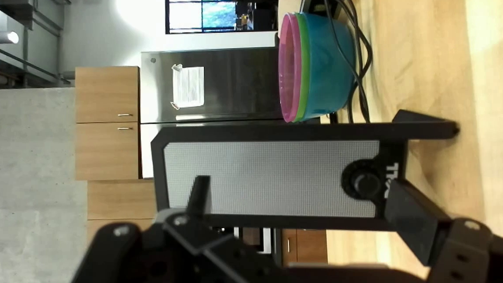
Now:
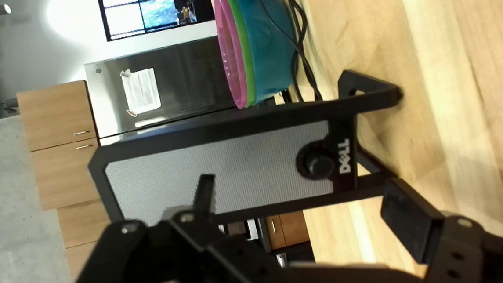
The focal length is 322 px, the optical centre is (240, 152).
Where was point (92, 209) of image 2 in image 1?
[120, 188]
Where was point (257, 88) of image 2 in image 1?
[308, 107]
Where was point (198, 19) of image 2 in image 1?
[255, 28]
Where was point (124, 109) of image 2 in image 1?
[169, 100]
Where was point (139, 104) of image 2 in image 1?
[183, 98]
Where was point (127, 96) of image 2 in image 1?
[174, 88]
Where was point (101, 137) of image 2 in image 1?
[142, 122]
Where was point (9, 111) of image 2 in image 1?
[64, 82]
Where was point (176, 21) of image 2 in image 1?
[233, 26]
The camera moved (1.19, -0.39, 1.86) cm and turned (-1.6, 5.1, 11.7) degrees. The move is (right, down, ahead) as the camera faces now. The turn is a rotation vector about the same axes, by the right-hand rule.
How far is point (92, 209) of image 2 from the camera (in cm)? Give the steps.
Same point in image 1: (120, 188)
Lens distortion: small
Corrected for the turn = (120, 188) rotated by (1.6, -5.1, -11.7) degrees = (96, 207)
Parallax in x = 96 - 92 = 4 px, too small to triangulate
Estimated depth ≈ 228.5 cm
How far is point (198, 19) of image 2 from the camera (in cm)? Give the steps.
Same point in image 1: (255, 28)
Lens distortion: small
Corrected for the turn = (255, 28) rotated by (1.6, -5.1, -11.7) degrees = (200, 20)
Parallax in x = 200 - 198 = 2 px, too small to triangulate
Estimated depth ≈ 408.9 cm
